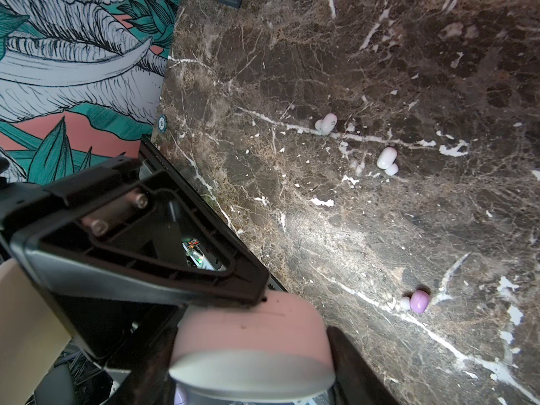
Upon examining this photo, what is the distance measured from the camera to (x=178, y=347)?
7.4cm

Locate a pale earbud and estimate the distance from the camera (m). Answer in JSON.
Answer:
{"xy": [326, 122], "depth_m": 0.289}

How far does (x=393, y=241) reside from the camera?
266 millimetres

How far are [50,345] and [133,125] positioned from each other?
0.595 meters

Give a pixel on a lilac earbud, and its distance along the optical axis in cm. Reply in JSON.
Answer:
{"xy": [416, 301], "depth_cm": 24.3}

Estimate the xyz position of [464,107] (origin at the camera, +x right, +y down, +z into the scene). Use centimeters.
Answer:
(17.5, -8.1, 22.8)

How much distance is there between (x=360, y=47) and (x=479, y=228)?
213 millimetres

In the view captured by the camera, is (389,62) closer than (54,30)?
Yes

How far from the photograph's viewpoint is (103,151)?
0.547 m

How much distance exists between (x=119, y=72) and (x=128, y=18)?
0.332 feet

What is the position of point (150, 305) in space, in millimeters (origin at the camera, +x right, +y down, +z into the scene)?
(-71, 57, 126)

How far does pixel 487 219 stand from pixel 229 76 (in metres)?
0.388

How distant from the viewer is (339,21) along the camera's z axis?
28.8cm

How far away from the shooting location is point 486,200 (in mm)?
222

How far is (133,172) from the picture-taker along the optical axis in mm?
116

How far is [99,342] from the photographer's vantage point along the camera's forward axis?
3.98 inches

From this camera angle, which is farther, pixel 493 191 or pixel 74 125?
pixel 74 125

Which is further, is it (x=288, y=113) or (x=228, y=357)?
(x=288, y=113)

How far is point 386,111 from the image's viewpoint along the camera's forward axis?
264mm
